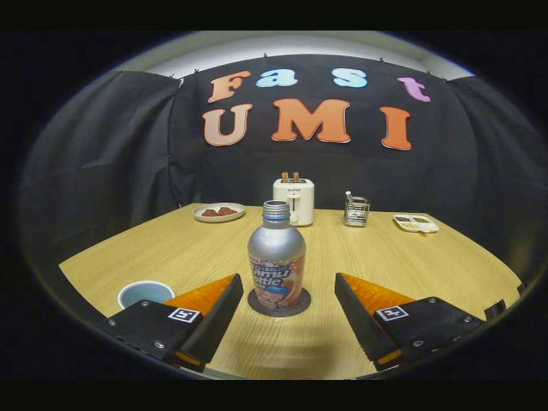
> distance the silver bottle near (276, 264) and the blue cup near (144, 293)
Straight line: 17.4 cm.
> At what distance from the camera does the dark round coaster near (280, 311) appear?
23.8 cm from the camera.
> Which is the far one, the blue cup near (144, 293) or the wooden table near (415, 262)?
I think the wooden table.
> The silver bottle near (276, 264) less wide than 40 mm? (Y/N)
N
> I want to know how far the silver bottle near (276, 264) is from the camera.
It's about 19.3 cm away.
